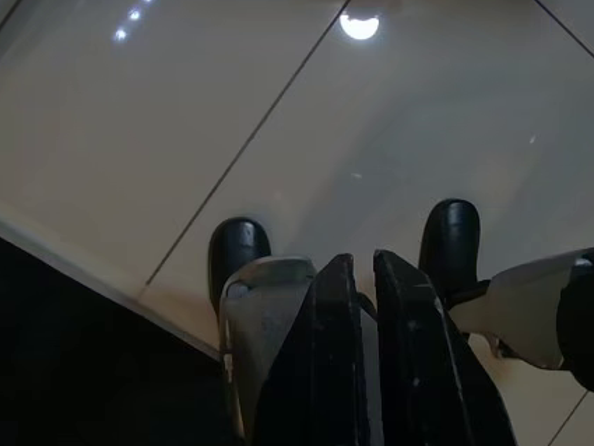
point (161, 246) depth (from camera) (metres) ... 0.63
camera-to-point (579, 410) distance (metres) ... 0.75
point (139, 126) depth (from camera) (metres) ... 0.61
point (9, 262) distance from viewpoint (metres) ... 0.60
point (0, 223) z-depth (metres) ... 0.60
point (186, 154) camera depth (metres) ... 0.62
